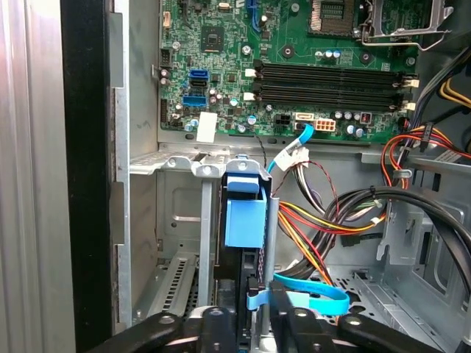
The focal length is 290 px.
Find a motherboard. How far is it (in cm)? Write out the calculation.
Location: (277, 66)
Edges: (159, 71), (414, 71)
Span in the image = 414 - 159 = 255 px
Physical span ≈ 24.2 cm
Depth = focal length * physical span / span in the image = 290 * 24.2 / 255 = 27.5 cm
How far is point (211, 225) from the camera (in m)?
0.160
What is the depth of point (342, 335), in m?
0.104
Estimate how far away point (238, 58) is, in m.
0.274
